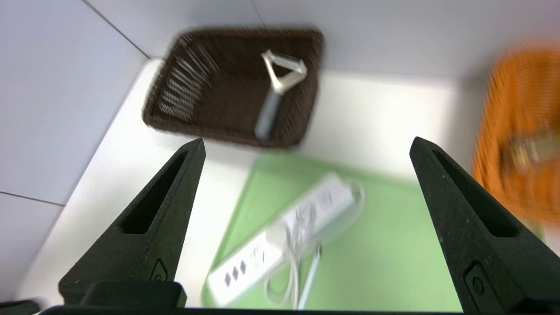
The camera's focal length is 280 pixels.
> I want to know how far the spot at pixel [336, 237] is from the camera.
39.0 cm or so.
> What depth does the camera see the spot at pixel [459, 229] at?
Approximately 8.4 cm.
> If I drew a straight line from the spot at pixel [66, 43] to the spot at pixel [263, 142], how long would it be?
My estimate is 49.5 cm.
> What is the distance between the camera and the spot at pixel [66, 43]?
Roughly 56.2 cm.
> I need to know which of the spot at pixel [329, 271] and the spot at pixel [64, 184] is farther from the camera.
The spot at pixel [64, 184], by depth.
